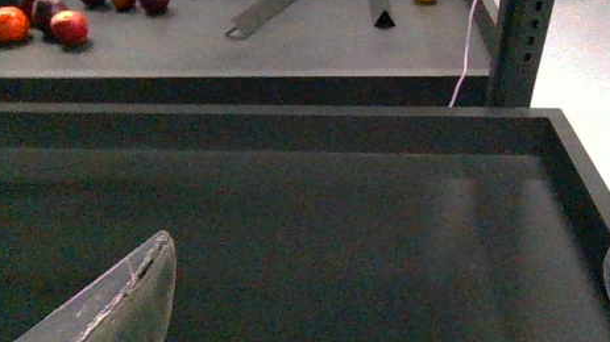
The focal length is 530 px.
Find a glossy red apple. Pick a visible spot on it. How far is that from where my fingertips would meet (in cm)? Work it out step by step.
Where the fingertips would meet: at (387, 255), depth ≈ 10.0 cm
Glossy red apple: at (70, 26), depth ≈ 114.7 cm
Forward = object depth - fingertip depth = 114.7 - 10.0 = 104.7 cm
Right of the fingertips ≈ -61.6 cm
Down from the fingertips ≈ -26.7 cm
Straight-line distance = sqrt(forward^2 + right^2 + down^2) = sqrt(104.7^2 + (-61.6)^2 + (-26.7)^2) = 124.4 cm
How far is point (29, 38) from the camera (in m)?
1.194
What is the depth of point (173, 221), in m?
0.688
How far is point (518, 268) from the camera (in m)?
0.617
